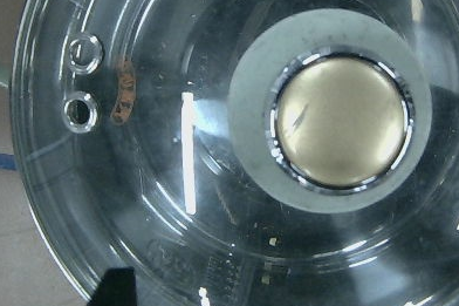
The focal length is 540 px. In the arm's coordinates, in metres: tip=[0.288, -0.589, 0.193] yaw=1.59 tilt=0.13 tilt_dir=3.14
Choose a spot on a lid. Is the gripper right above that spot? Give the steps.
Lid: at (316, 73)
Going straight down, the gripper lands at: (276, 173)
Error right in the picture ≈ 0.006 m
Error up in the picture ≈ 0.059 m
Picture right, in the arm's axes = (cos(yaw), sin(yaw)) = (cos(1.59), sin(1.59)) = (-0.019, 1.000)
Picture up, in the arm's axes = (-sin(yaw), cos(yaw)) = (-1.000, -0.019)
Move = error right × picture right + error up × picture up = 0.006 × (-0.019, 1.000) + 0.059 × (-1.000, -0.019) = (-0.059, 0.005) m
New position = tip + move = (0.288, -0.589) + (-0.059, 0.005) = (0.229, -0.584) m
Distance to move = √((-0.059)² + 0.005²) = 0.059 m
Lined up (within 0.02 m)? 0.059 ≥ 0.02, so no
